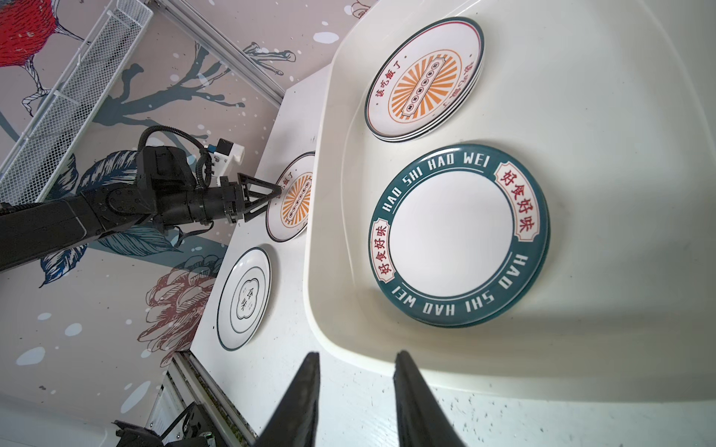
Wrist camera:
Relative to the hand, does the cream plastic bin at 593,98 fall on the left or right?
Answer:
Right.
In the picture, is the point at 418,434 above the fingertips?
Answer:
No.
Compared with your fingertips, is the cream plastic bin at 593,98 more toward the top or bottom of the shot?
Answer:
Top.
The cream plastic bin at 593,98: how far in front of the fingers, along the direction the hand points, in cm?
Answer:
About 18.9 centimetres.
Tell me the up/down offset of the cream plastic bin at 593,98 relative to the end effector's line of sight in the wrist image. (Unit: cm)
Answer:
Up 7.7 centimetres.
